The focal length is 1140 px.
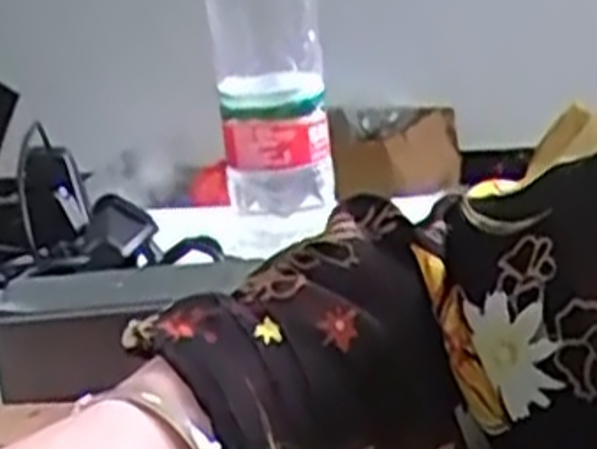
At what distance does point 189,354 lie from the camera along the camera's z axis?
292 mm

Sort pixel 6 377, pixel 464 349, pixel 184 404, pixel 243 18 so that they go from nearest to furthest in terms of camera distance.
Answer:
pixel 184 404, pixel 464 349, pixel 6 377, pixel 243 18

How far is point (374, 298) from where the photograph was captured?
0.308 meters

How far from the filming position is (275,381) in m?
0.288

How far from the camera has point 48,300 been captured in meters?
0.533

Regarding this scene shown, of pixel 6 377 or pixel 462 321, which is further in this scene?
pixel 6 377

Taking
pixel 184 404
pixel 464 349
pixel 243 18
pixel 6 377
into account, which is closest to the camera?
pixel 184 404

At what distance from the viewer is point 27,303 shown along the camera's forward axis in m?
0.533

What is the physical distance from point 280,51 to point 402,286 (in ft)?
1.250

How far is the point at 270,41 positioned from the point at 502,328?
0.397 metres

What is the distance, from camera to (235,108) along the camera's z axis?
2.251 ft

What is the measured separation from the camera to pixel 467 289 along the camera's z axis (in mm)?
315

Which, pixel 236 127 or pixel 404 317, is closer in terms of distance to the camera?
pixel 404 317

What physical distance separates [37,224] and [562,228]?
1.544 feet

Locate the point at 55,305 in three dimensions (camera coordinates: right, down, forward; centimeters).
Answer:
(-11.3, 3.8, 53.0)

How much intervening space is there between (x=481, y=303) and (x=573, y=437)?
1.70 inches

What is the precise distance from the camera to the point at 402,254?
0.321m

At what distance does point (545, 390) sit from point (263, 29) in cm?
41.4

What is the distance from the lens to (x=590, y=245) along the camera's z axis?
0.965 feet

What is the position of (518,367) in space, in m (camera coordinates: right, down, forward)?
(0.059, 0.038, 0.304)

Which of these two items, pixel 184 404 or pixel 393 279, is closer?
pixel 184 404

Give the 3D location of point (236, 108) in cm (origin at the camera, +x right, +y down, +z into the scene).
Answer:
(-3.7, -6.9, 68.5)

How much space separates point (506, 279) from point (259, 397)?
7.7 cm
